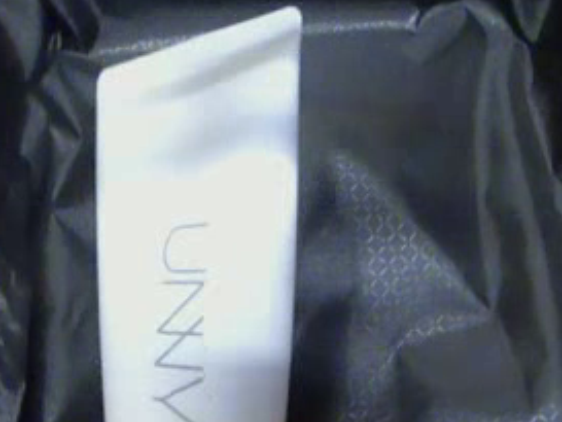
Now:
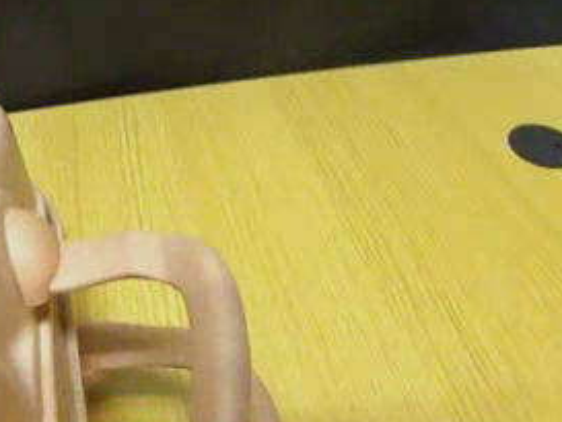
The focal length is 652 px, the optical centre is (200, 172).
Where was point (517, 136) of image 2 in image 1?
out of view
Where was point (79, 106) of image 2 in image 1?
out of view
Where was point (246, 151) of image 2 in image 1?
out of view
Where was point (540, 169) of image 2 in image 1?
out of view
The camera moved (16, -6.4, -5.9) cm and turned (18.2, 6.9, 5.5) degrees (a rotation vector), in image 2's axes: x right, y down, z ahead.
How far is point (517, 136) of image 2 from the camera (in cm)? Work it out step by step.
In image 1: out of view, so can't triangulate
Depth ≈ 41.7 cm
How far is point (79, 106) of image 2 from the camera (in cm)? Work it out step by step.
In image 1: out of view, so can't triangulate
Depth ≈ 47.4 cm
